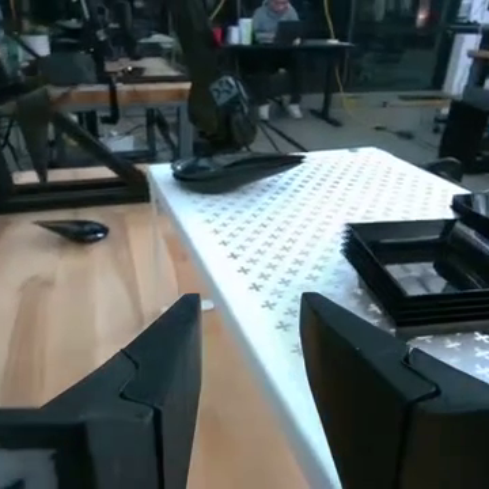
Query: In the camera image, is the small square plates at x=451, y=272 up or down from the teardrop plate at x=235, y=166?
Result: down
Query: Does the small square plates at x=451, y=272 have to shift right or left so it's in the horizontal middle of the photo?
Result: left
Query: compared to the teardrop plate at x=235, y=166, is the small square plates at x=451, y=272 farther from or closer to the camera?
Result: closer
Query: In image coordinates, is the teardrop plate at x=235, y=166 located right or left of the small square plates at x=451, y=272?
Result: left
